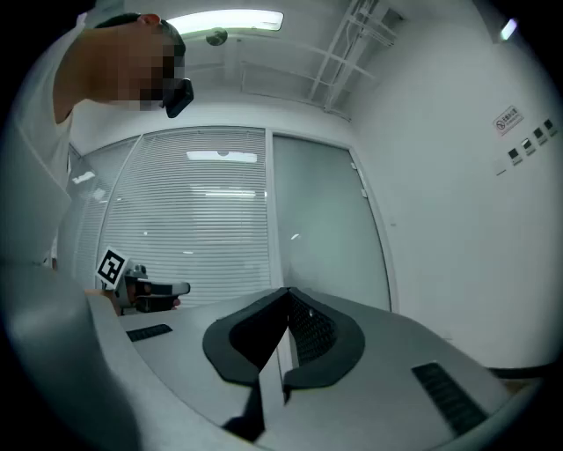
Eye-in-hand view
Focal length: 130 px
Q1. Give a pixel on the door, and its distance along the optical axis in millimeters. Not visible? Then just say "missing".
A1. <325, 230>, 887mm

